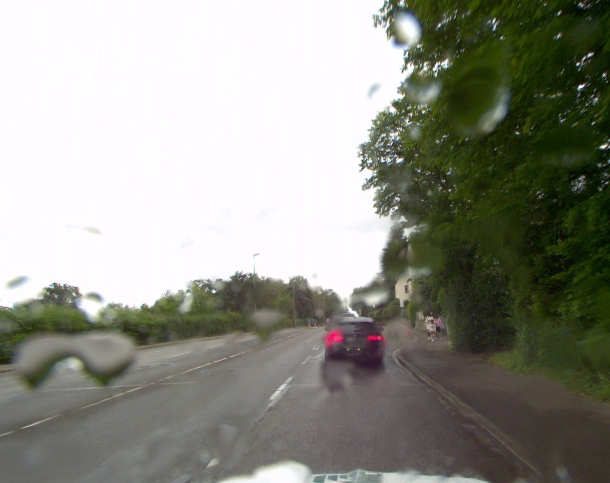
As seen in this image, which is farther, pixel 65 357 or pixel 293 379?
pixel 65 357

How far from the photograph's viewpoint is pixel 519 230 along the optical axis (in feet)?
30.3

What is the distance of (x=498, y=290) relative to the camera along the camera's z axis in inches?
543

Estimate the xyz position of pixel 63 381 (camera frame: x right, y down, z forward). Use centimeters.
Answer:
(-679, 397, 1233)

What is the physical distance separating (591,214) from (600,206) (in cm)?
29

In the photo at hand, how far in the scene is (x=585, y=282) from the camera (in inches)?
270

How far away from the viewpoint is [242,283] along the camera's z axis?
5685 centimetres

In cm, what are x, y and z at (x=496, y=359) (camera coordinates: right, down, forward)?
(522, 315, 1094)

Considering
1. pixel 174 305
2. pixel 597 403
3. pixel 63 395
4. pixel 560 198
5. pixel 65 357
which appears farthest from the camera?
pixel 174 305

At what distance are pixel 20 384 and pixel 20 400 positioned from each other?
13.6 ft

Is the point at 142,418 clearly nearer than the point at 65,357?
Yes

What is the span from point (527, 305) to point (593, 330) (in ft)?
7.06

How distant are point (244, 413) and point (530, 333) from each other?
20.0 ft

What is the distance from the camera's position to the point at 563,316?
7.41 metres

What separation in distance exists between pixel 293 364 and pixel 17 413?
7657 mm

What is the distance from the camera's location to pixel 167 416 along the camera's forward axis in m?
6.73

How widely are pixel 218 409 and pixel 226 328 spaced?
141ft

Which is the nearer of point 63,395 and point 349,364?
point 63,395

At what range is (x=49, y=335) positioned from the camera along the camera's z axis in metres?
23.2

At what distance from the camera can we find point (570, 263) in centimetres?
855

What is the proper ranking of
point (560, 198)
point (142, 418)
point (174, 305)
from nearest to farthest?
1. point (142, 418)
2. point (560, 198)
3. point (174, 305)

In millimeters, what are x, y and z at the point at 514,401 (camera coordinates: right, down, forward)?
(3322, 2470, 6212)

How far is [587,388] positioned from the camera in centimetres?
625
